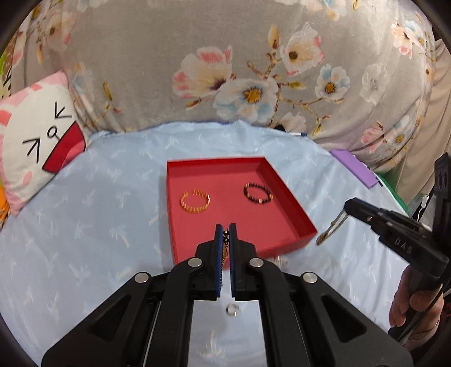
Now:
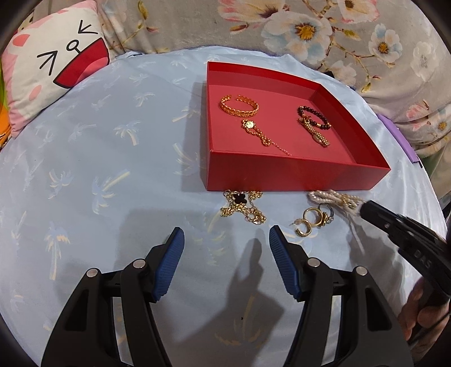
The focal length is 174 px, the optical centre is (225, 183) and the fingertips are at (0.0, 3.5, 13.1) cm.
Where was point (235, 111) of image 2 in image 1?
[192, 208]
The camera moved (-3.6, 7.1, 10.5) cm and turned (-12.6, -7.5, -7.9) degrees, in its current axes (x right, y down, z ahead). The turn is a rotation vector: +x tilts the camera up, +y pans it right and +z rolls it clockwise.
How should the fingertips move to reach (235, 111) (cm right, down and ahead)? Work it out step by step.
Same point in image 1: (192, 208)
Lens distortion: too large to triangulate
Depth by eye ≈ 22.8 cm
Right of the camera ≈ 1.4 cm
Down from the camera ≈ -10.1 cm
From the fingertips = (right, down, depth) − fingertips = (1.4, -10.1, 22.8) − (0.0, 3.5, 13.1) = (1.4, -13.6, 9.7) cm
Would closing now pinch that exact spot? no
